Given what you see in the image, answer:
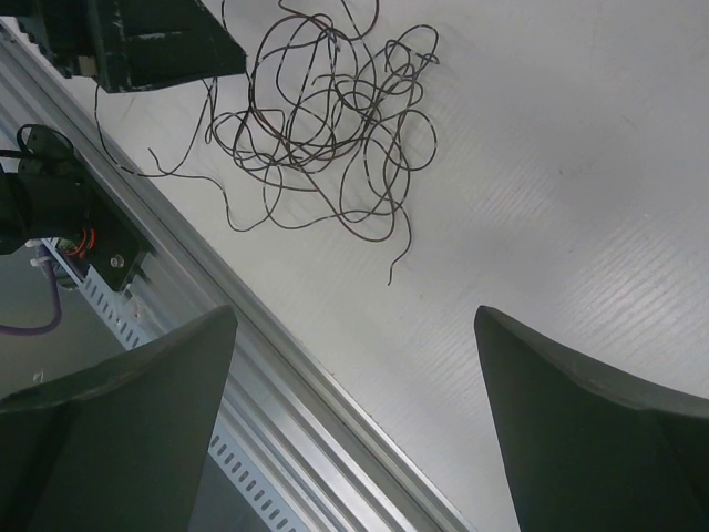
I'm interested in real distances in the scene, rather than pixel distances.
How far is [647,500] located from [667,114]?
9.68 inches

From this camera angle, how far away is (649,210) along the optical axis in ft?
0.804

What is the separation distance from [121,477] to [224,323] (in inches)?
2.50

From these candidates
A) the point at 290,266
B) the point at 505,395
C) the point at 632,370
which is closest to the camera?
the point at 505,395

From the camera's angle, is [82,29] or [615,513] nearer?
[615,513]

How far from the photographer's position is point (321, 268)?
0.341 meters

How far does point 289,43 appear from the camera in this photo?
32.7 cm

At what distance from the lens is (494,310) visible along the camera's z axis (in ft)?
0.454

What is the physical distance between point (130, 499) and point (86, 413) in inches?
0.98

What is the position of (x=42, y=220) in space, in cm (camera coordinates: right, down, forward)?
(-28.7, -4.7, 39.1)

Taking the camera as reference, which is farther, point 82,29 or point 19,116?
point 19,116

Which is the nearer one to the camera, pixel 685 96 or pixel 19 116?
pixel 685 96

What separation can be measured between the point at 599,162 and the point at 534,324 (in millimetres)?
106

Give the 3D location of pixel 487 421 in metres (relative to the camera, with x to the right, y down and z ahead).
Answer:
(0.093, 0.105, 0.302)

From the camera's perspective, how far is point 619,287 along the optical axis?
0.257 metres

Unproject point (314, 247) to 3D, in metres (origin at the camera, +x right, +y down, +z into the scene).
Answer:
(-0.033, -0.019, 0.342)

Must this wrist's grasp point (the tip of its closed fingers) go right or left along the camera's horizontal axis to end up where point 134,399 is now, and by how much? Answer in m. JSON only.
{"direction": "left", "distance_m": 0.042}

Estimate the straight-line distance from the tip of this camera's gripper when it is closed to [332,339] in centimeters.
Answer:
20.1

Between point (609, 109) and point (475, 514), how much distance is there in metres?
0.287

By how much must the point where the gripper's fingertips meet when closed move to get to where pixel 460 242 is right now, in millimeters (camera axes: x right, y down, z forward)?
(72, -38, 144)

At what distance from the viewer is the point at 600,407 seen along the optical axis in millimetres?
73

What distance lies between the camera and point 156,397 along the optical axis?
93 millimetres

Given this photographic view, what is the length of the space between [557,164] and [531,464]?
210 millimetres

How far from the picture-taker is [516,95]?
266mm

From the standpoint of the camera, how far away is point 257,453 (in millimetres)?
396

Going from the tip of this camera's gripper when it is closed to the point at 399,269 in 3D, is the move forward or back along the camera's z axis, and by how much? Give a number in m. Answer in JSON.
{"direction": "forward", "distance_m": 0.165}

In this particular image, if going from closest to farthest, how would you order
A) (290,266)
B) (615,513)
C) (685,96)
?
(615,513)
(685,96)
(290,266)
